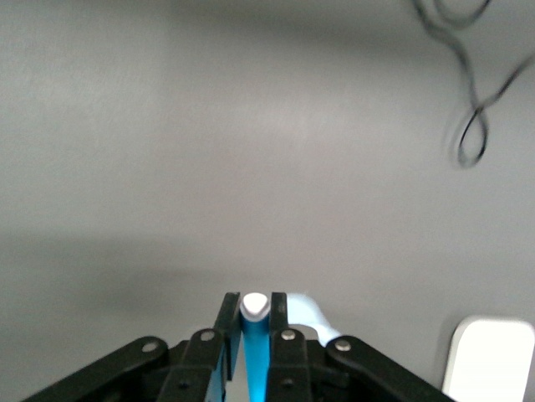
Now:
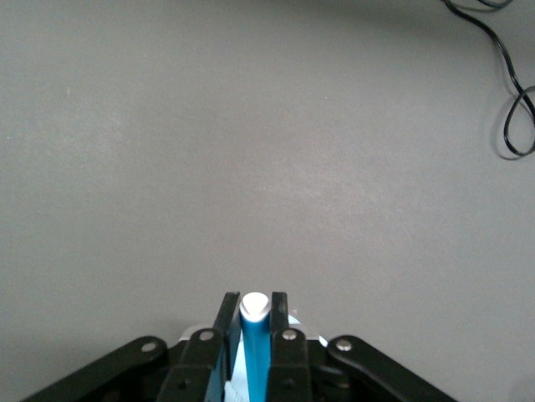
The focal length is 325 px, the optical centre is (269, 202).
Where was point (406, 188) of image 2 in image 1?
[382, 199]
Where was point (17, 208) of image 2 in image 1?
[84, 251]
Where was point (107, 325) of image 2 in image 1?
[174, 323]
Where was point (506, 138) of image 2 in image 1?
[461, 150]
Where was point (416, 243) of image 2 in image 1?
[388, 239]
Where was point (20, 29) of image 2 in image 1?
[35, 88]
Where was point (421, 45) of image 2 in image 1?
[400, 68]
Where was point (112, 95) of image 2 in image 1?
[137, 145]
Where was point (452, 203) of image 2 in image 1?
[415, 207]
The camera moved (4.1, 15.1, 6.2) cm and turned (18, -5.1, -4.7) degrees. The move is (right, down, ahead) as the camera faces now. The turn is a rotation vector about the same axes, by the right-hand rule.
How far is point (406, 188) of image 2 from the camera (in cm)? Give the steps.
Same point in image 1: (382, 199)
Lens distortion: small
With the camera's turn undone = (382, 199) rotated by (-18, 5.1, 4.7) degrees = (418, 318)
Parallax in y = 318 − 188 = 130 px
Pixels from centre = 318 − 202 = 116 px
Depth = (focal length × move down − pixels from centre × move ahead) / parallax = (325 × 15.1 − 116 × 6.2) / 130 = (4907.5 − 719.2) / 130 = 4188.3 / 130 = 32.2 cm
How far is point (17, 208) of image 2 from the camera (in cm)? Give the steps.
Same point in image 1: (84, 251)
Lens distortion: small
With the camera's turn undone = (84, 251) rotated by (-18, 5.1, 4.7) degrees = (98, 343)
Parallax in y = 343 − 208 = 135 px
Pixels from centre = 343 − 202 = 141 px
Depth = (focal length × move down − pixels from centre × move ahead) / parallax = (325 × 15.1 − 141 × 6.2) / 135 = (4907.5 − 874.2) / 135 = 4033.3 / 135 = 29.9 cm
